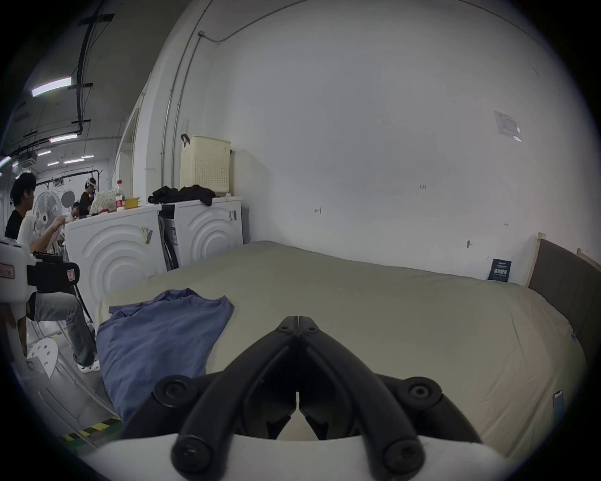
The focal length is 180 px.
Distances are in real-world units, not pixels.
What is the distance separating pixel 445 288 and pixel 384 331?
463 mm

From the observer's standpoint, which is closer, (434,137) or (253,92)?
(434,137)

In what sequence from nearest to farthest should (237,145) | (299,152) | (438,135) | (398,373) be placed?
(398,373) → (438,135) → (299,152) → (237,145)

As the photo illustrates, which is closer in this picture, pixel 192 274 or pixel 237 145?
pixel 192 274

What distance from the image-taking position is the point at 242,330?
434mm

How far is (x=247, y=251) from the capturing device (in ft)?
3.491

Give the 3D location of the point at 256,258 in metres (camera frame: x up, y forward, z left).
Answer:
(-0.099, 0.963, 0.242)

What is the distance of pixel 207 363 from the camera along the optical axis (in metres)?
0.311

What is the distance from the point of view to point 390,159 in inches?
34.06

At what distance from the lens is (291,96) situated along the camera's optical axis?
1042mm

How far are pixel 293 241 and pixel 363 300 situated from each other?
786mm

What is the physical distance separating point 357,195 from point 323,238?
0.357m

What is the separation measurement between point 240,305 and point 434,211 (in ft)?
3.461

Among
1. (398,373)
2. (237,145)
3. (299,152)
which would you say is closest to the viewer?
(398,373)

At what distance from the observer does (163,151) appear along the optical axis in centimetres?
128.0

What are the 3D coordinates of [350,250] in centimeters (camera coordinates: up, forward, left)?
(-6.0, 109.9, -31.8)

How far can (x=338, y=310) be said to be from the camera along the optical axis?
0.537 m

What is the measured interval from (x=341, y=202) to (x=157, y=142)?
1814 mm

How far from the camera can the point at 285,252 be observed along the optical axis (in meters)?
1.090

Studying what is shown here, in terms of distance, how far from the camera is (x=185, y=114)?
1.345 meters

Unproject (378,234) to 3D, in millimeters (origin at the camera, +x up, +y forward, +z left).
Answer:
(39, 994, -462)

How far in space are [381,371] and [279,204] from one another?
118.7cm

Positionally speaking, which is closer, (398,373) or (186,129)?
(398,373)
